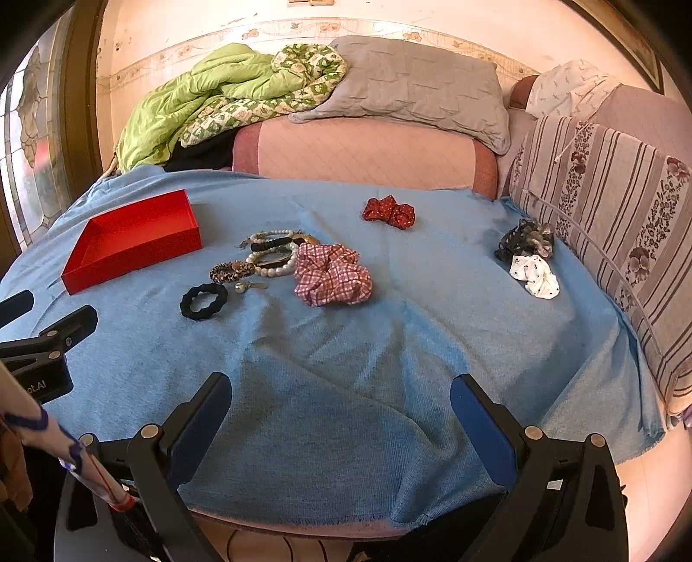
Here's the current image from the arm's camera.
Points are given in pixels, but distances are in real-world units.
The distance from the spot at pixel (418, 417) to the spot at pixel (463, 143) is 0.784 meters.
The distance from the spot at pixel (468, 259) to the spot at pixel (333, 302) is 0.242 meters.
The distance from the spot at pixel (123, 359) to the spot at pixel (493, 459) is 0.294 meters.
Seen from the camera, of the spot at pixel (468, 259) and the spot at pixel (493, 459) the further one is the spot at pixel (468, 259).
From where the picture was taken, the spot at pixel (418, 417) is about 0.185 meters away.
